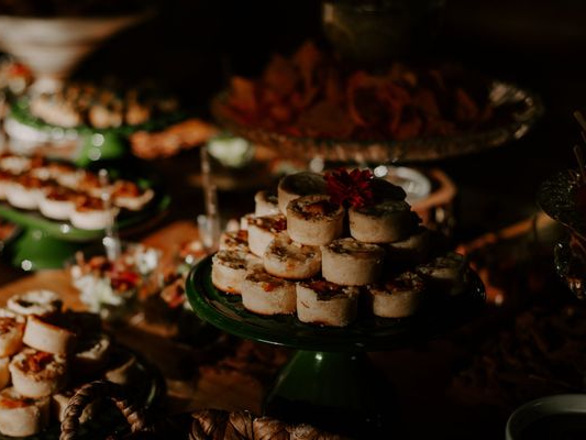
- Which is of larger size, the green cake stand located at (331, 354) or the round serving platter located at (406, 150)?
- the round serving platter
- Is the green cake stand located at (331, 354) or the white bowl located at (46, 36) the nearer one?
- the green cake stand
